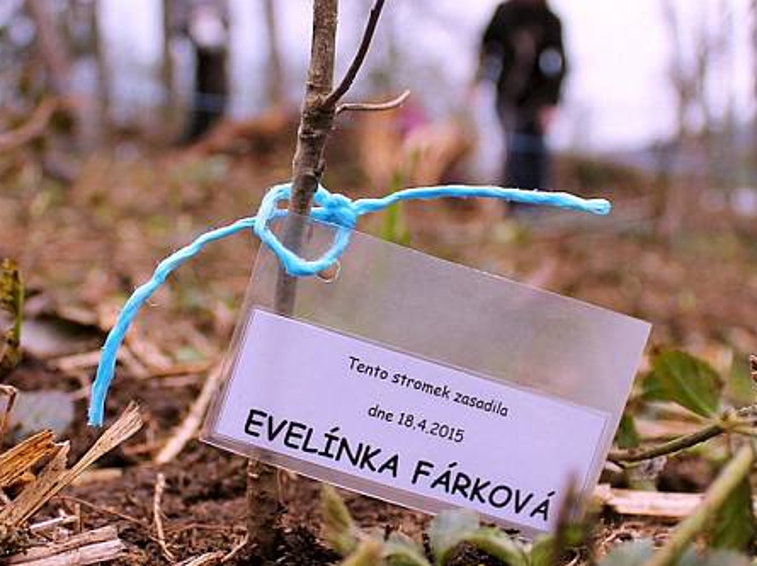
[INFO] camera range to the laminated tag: 32.3 centimeters
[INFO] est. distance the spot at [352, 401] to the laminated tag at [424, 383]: 1.7 centimeters
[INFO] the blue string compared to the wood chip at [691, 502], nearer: The blue string
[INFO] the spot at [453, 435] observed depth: 32.3 centimeters
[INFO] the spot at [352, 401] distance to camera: 32.1 centimeters
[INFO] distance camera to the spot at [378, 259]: 32.2 centimeters
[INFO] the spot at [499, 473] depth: 32.5 centimeters
